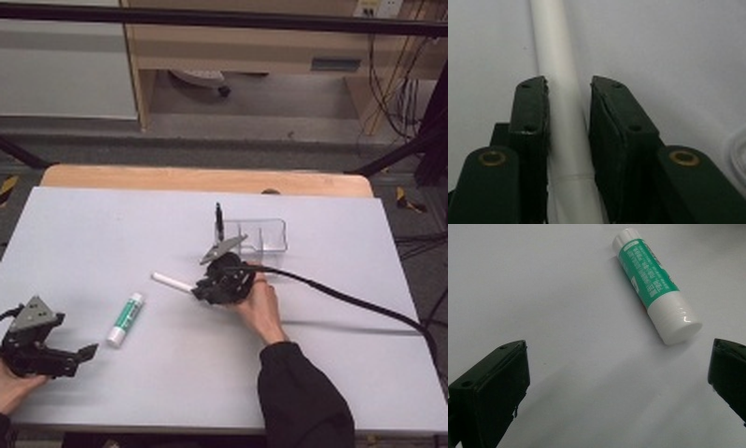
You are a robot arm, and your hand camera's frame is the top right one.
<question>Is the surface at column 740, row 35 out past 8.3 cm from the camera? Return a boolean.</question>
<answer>True</answer>
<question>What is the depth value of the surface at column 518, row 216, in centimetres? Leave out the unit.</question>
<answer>5.4</answer>
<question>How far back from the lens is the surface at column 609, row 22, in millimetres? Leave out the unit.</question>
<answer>129</answer>
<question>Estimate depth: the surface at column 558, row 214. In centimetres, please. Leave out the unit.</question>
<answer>8.5</answer>
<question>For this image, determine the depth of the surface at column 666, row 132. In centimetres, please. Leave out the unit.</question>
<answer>11.6</answer>
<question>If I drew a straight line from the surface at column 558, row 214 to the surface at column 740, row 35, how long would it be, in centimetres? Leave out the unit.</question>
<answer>9.3</answer>
